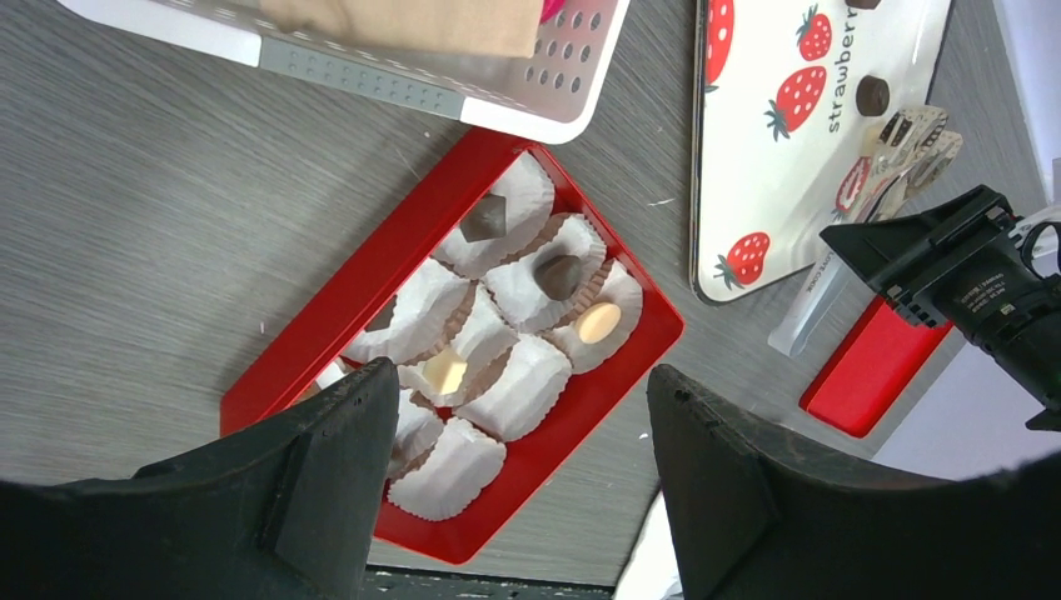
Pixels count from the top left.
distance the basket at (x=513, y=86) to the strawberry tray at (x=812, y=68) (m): 0.266
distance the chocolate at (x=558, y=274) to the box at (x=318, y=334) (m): 0.161
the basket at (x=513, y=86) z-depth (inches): 11.8
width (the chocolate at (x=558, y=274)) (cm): 3.3
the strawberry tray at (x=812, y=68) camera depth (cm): 41.8
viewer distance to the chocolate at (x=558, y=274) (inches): 14.7
